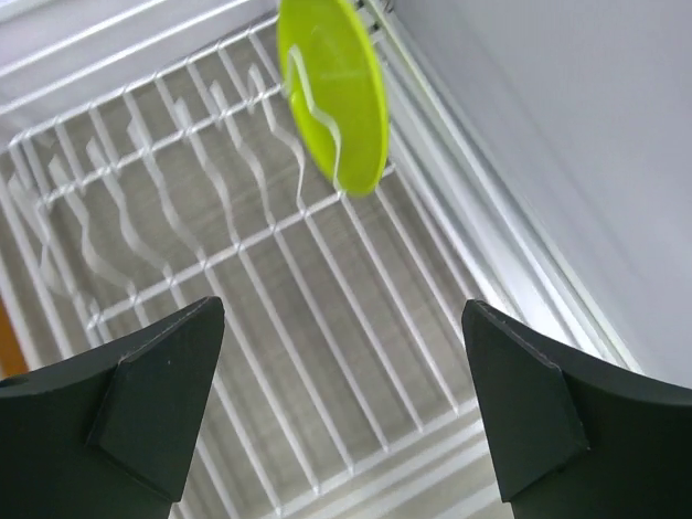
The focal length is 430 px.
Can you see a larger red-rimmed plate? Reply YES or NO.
NO

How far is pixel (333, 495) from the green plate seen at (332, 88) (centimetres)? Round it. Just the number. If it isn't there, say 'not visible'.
30

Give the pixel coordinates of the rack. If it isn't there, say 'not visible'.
(247, 271)

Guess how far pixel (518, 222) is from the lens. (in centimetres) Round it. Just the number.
38

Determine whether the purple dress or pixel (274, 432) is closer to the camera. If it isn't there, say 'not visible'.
not visible

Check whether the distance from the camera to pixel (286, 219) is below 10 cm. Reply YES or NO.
NO

